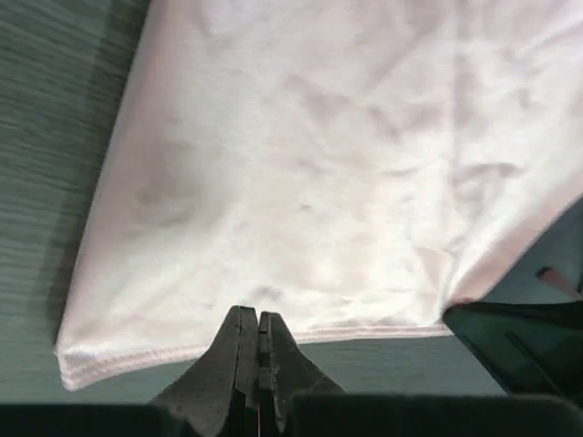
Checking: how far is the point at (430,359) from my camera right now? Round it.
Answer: 37 cm.
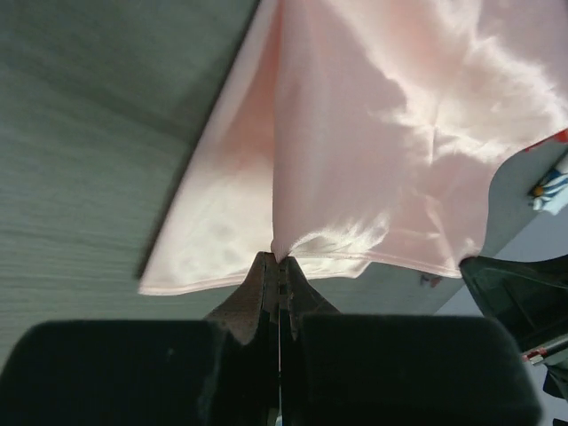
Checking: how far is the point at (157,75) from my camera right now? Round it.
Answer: 14 cm.
